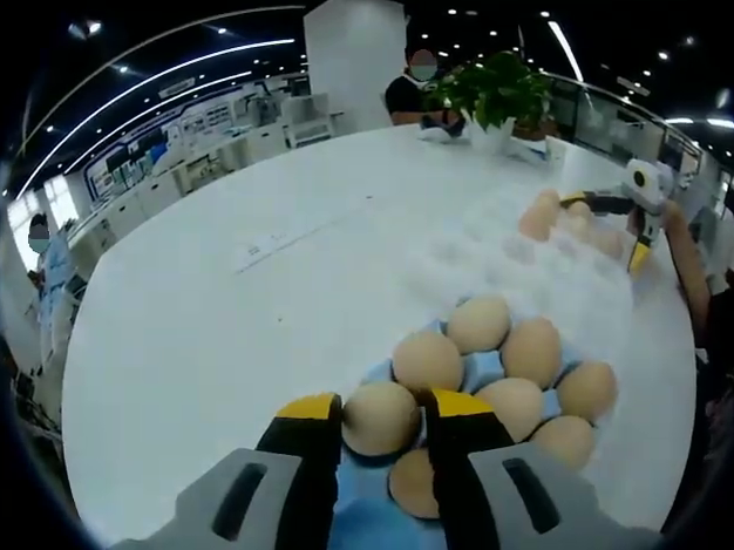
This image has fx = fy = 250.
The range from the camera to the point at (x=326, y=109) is 236.9cm.
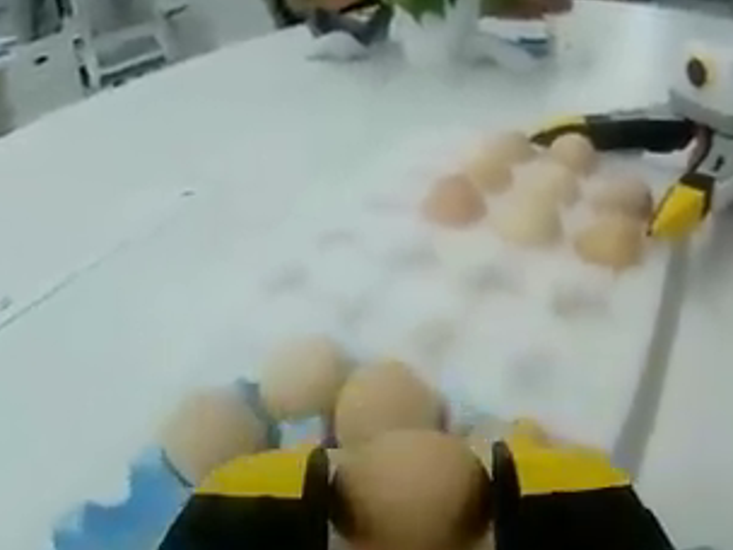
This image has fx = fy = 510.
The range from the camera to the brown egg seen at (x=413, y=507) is 9.7cm.
